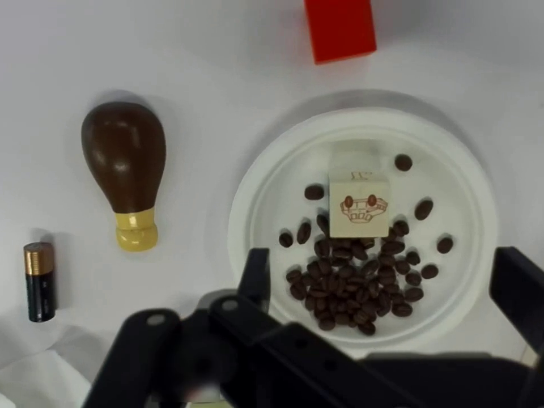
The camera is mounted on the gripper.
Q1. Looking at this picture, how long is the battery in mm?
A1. Around 49 millimetres, longest side.

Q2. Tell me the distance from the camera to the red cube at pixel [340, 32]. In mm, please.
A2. Roughly 184 millimetres from the viewpoint.

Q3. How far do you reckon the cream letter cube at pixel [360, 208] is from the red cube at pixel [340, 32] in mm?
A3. About 82 millimetres, straight-line.

